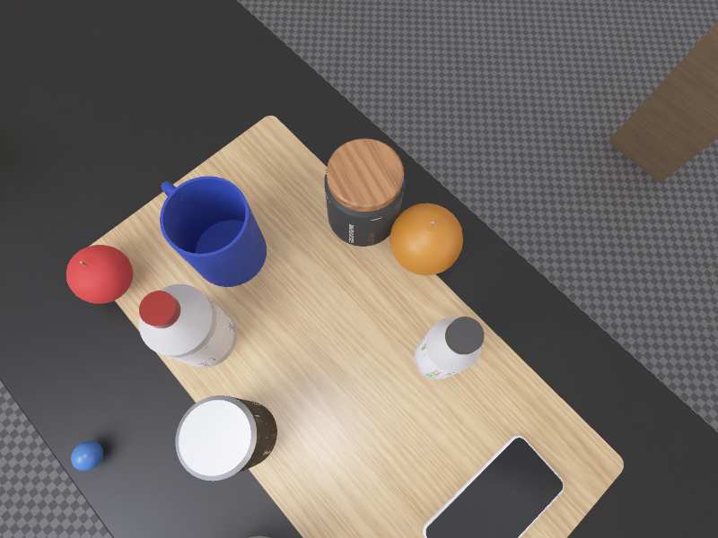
The surface at (257, 8) vs the can at (224, 437): how much deeper into the scene is the first? (Unit: inches) A rough figure will do.
52 inches
Taking 8 inches as the threshold, is the phone at (499, 496) beyond it from the camera?
yes
Which lies at a shorter distance from the camera: the surface at (424, 324) or the bottle at (449, 347)?
the bottle at (449, 347)
What's the distance from my viewpoint to the ball at (87, 455)? (Unit: inches) A rough figure will do.
18 inches
Give the 3D distance separating the can at (224, 437) and the phone at (499, 496). (Unit: inches) A rough figure will do.
11 inches
camera-to-surface at (136, 56) minus camera-to-surface at (99, 462)? (Unit: inches) A rough figure will do.
7 inches
How far away does the surface at (653, 207) sit from the point where this was shot? (Unit: inches) A rough figure will do.
59 inches
